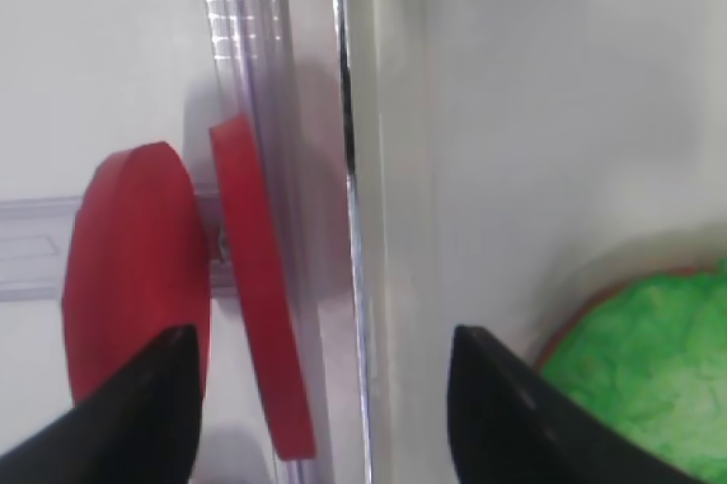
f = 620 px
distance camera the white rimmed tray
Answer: 0.18 m
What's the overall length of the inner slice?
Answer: 0.07 m
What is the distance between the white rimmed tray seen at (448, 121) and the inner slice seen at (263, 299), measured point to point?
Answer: 0.09 m
